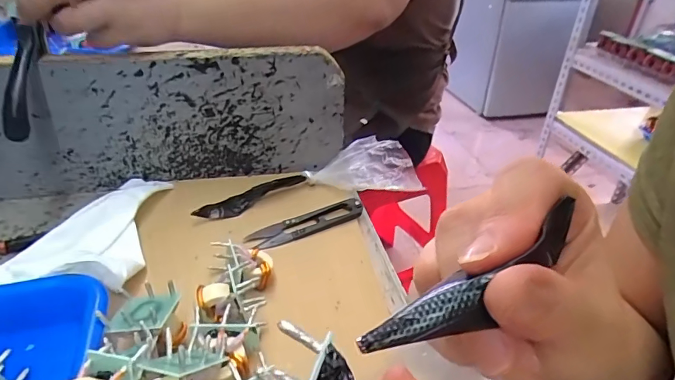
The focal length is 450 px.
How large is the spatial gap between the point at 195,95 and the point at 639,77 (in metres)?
1.026

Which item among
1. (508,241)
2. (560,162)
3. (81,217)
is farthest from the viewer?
(560,162)

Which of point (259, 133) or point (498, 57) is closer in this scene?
point (259, 133)

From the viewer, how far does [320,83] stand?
1.353 ft

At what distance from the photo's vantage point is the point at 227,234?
1.221 feet

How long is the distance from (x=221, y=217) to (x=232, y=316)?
0.127m

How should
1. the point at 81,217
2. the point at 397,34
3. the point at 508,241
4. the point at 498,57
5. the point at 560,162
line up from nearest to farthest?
the point at 508,241 → the point at 81,217 → the point at 397,34 → the point at 560,162 → the point at 498,57

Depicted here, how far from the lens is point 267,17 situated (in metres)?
0.505

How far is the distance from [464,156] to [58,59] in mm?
2027

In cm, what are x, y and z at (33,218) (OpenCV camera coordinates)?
(-26.0, 2.4, 38.5)

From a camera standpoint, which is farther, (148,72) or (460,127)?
(460,127)

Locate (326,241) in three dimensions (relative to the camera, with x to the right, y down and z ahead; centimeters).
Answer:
(-0.9, 4.2, 36.9)

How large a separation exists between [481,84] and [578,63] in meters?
1.025

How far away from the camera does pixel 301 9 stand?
1.696ft

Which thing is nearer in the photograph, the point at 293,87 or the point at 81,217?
the point at 81,217

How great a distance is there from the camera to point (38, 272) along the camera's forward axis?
29.3 cm

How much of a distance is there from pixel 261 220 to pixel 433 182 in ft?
2.331

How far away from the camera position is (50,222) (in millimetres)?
382

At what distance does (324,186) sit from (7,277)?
0.819 feet

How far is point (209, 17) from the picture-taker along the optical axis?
0.467 m

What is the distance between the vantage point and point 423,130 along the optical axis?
0.895 metres

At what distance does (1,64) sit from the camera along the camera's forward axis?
34.6 centimetres

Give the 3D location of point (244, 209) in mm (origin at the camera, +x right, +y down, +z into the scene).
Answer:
(-82, 17, 396)
